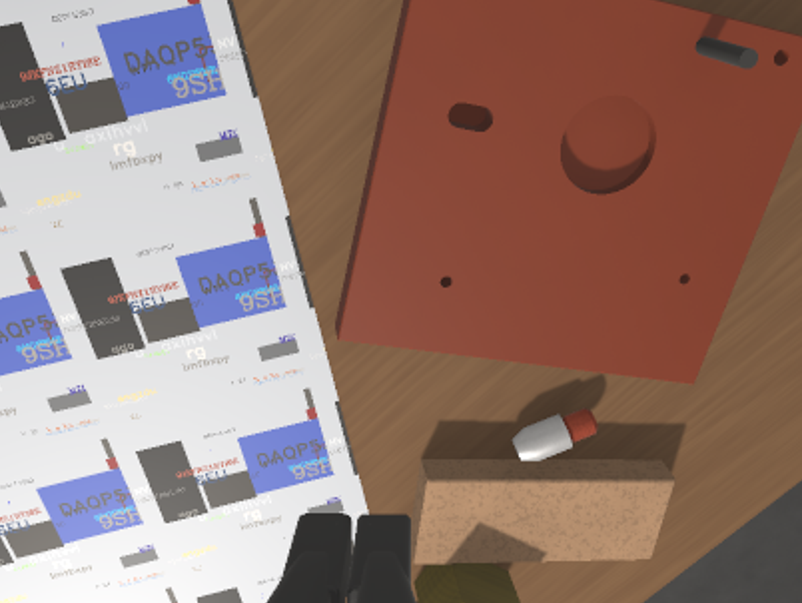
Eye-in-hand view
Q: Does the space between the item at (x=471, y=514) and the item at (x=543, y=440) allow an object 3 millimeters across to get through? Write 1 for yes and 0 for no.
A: 1
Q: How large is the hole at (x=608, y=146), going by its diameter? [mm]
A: 38
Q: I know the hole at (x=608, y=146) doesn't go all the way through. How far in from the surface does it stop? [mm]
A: 6
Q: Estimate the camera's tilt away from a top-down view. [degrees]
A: 27
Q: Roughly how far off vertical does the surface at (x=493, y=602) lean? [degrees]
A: 0
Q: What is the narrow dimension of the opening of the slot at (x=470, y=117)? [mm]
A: 9
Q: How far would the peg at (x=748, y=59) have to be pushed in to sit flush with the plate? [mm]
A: 31
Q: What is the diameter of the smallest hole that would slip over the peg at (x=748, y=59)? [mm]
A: 7
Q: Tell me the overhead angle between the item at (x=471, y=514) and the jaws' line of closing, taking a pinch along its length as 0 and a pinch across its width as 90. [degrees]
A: 8
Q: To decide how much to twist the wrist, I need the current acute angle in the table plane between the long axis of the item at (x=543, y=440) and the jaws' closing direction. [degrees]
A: 19
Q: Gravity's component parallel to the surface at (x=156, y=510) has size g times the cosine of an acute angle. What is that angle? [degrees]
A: 90
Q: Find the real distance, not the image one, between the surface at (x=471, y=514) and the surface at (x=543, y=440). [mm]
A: 48
